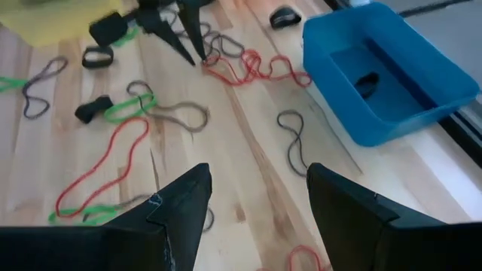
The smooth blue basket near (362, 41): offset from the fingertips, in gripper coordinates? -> right by 7.2 inches; up by 2.2 inches; forward by 12.4 inches
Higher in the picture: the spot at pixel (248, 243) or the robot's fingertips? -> the robot's fingertips
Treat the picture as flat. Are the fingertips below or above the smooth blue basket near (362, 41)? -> below
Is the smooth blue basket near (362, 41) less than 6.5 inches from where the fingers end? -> nope
